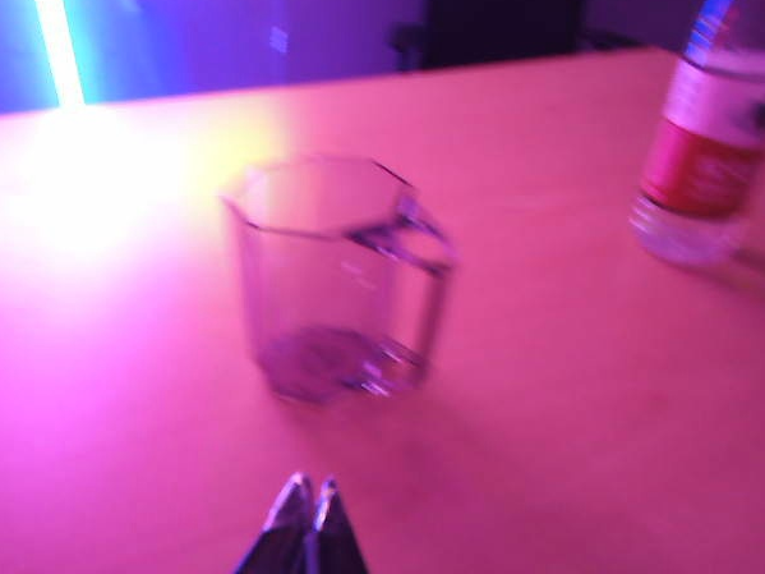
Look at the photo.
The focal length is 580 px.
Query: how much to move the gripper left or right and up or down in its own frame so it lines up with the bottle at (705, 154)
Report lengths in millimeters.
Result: To center the bottle at (705, 154) on the tool axis, the gripper moves 207 millimeters to the right and 30 millimeters down.
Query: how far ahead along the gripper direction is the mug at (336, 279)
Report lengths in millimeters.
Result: The approach-axis offset between the TCP and the mug at (336, 279) is 142 millimeters.
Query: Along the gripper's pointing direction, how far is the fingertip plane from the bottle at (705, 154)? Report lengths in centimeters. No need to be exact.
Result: The along-axis distance from the fingertips to the bottle at (705, 154) works out to 28 centimeters.
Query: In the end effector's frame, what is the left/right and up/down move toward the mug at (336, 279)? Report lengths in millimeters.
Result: To center the mug at (336, 279) on the tool axis, the gripper moves 7 millimeters to the left and 40 millimeters down.
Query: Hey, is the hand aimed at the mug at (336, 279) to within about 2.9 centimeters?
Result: No
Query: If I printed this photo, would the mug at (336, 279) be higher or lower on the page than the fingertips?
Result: In the photo, the mug at (336, 279) appears higher than the fingertips.
